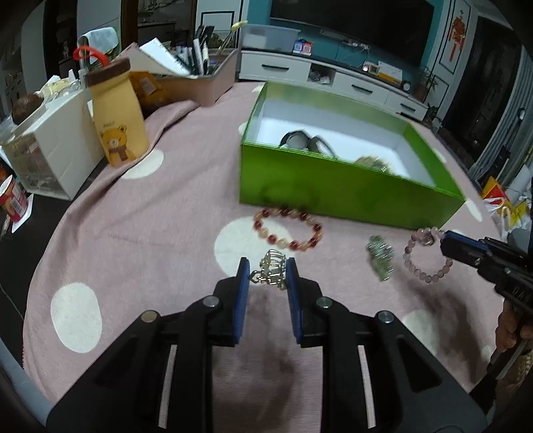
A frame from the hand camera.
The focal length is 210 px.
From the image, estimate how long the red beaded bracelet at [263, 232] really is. I'd put the red beaded bracelet at [263, 232] at 6.9 centimetres.
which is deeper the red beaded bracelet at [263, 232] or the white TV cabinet The white TV cabinet sits farther back.
